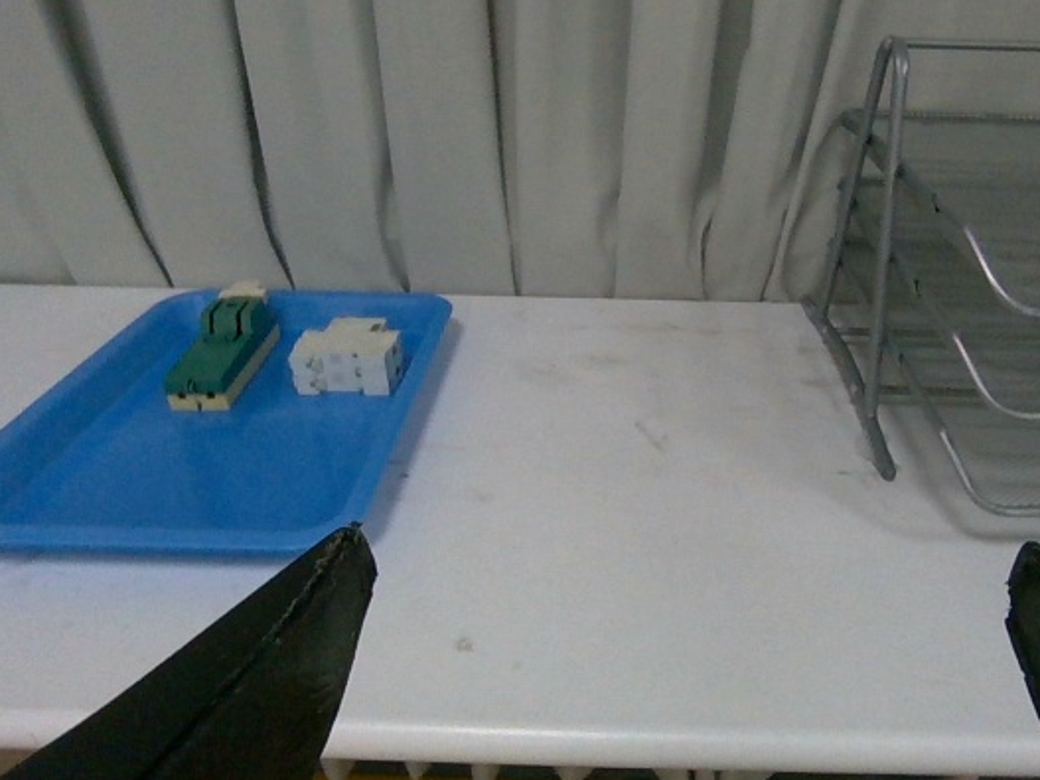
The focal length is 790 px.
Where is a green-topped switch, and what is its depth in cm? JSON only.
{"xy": [222, 354], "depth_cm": 60.9}
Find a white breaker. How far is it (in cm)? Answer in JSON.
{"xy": [346, 358], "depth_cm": 60.0}
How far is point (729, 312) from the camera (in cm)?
75.8
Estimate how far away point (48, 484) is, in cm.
52.0
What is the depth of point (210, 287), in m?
0.756
